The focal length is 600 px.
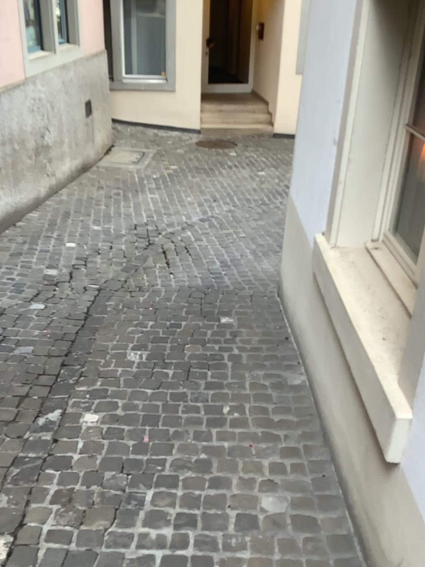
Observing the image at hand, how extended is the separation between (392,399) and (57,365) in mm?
2022

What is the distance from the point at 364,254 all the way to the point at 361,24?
0.89 m

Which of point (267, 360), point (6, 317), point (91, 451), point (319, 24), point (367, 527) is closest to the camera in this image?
point (367, 527)

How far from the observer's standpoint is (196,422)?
2728 mm

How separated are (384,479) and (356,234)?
1.15 meters

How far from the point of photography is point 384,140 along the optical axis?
96.1 inches

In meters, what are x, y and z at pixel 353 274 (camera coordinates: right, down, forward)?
(0.55, -0.03, 2.38)

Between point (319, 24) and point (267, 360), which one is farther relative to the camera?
point (267, 360)

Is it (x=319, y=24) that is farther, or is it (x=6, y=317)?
(x=6, y=317)

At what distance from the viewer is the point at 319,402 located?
2685 mm

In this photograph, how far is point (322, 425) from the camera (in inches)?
105

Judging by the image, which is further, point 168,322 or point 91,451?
point 168,322

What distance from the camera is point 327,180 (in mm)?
2749

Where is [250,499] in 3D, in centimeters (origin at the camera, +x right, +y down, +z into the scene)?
(14, 80, 224)

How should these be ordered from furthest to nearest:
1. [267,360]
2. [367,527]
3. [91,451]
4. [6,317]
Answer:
[6,317]
[267,360]
[91,451]
[367,527]

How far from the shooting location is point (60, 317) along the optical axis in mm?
3765

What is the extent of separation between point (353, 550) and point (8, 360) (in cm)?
204

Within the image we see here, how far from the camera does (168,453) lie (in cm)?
251

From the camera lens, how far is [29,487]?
7.47 feet

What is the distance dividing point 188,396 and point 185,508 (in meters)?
0.78

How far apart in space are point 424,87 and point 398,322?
40.4 inches

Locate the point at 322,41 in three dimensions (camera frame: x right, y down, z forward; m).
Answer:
(0.50, -1.12, 2.82)

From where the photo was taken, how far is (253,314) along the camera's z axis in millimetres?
3850
